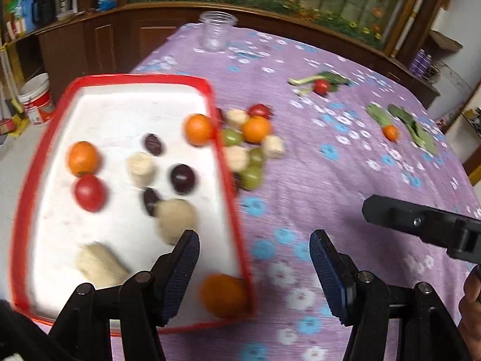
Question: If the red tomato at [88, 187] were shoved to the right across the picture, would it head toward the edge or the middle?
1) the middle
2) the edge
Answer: 1) the middle

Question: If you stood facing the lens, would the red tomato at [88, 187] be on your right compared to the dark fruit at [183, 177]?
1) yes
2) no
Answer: 1) yes

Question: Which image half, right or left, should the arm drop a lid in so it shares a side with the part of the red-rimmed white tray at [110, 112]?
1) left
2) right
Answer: 1) left

